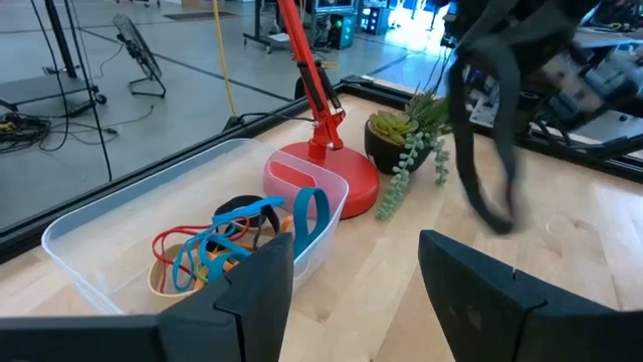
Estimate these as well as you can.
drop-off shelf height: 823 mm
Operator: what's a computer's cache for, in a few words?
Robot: keeping often-used data quick to reach
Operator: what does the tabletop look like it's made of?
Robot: The tabletop looks like it's made of light-coloured wood.
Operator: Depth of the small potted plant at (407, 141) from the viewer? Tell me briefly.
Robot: 0.4 meters, roughly.
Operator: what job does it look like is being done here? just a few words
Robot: putting bands or straps in a bin
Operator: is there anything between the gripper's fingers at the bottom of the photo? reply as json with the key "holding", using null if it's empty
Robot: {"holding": null}
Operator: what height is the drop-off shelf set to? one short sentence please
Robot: The drop-off shelf height is 823 mm.
